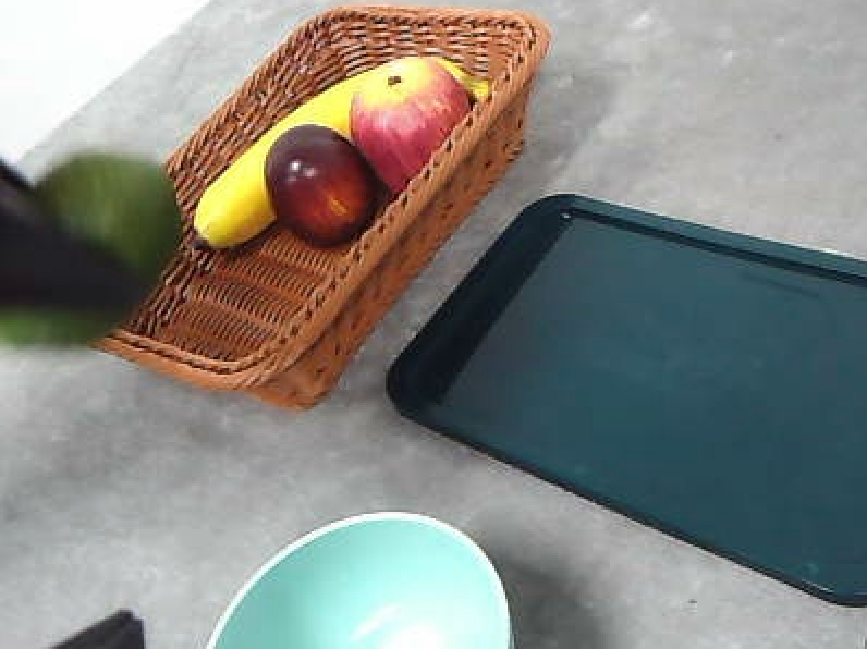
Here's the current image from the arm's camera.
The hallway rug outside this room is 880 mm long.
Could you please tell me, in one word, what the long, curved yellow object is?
Banana
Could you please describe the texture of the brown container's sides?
The brown container's sides have a woven, wicker-like texture.
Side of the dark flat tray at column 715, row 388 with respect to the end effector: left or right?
right
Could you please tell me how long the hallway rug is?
It is 880 mm long.
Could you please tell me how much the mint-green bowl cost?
Sorry, I can't tell from the photo.
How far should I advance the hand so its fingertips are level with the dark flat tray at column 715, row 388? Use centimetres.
30.9 cm
